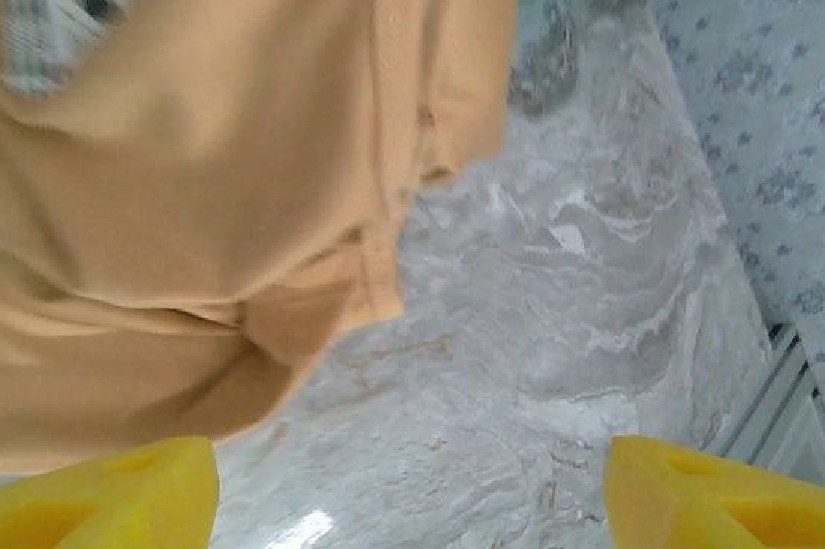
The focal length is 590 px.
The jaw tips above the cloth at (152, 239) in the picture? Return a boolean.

False.

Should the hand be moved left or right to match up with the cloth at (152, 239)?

Left.

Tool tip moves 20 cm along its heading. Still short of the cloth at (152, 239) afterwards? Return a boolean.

False

